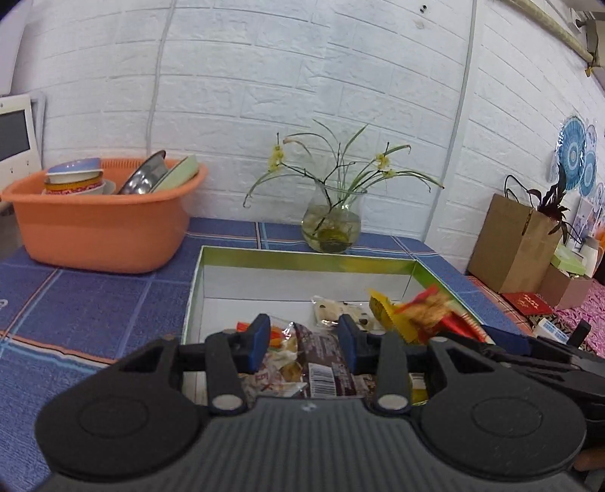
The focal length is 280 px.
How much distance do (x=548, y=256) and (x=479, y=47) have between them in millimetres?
639

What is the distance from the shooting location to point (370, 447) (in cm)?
4.5

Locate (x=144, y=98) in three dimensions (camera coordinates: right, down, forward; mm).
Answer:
(-326, -297, 417)

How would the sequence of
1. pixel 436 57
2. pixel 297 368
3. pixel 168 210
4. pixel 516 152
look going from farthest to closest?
pixel 516 152 > pixel 436 57 > pixel 168 210 > pixel 297 368

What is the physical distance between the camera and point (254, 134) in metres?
0.507

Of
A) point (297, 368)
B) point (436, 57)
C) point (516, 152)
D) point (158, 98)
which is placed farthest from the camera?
point (516, 152)

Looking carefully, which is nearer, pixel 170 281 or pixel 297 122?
pixel 170 281

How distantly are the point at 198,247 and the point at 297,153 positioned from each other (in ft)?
0.856

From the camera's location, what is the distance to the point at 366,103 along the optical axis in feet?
1.706

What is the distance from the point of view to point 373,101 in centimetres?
52.0

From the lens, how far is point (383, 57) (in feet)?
1.564

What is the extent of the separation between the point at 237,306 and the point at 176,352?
24.1 cm

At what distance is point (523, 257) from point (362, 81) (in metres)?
0.615

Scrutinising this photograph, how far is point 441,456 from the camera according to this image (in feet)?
0.132

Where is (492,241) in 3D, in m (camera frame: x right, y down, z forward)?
(0.518, -0.029, 0.693)

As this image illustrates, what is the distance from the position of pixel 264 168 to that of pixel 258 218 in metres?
0.109

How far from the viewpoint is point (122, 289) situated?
29.5 cm

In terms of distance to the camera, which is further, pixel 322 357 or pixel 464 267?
pixel 464 267

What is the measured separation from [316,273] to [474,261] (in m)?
0.643

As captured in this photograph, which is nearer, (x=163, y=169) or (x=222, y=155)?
(x=163, y=169)

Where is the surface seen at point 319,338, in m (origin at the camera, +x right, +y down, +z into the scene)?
(0.006, 0.068, 0.215)

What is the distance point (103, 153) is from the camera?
1.441 ft

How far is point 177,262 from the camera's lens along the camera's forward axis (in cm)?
38.1
